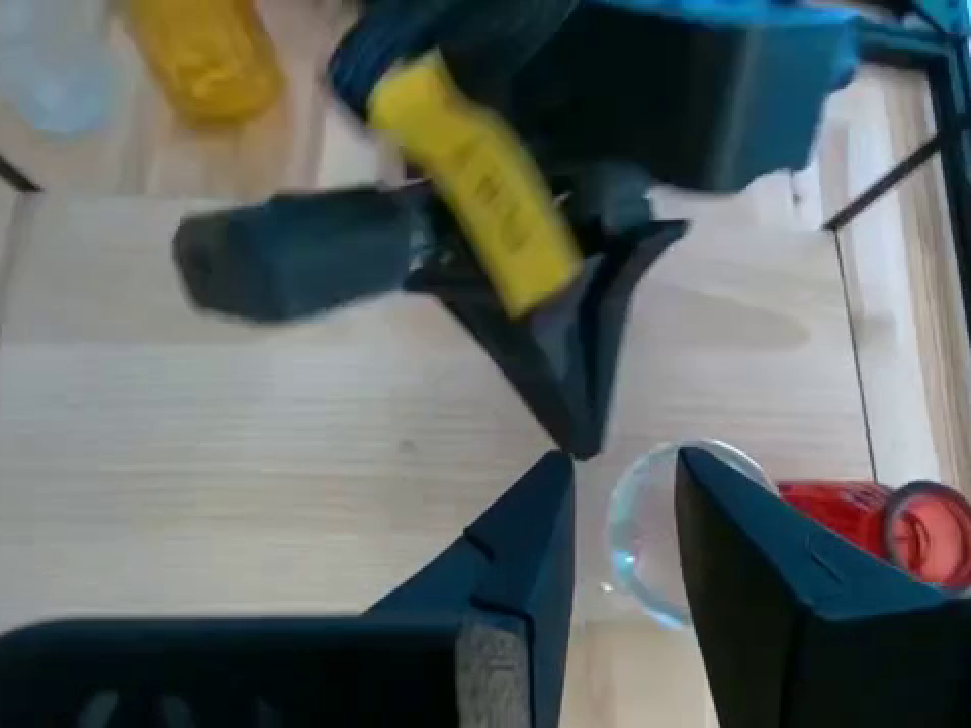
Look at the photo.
How far is the red vase at column 911, row 530 from the end effector fingertips?
Roughly 150 millimeters.
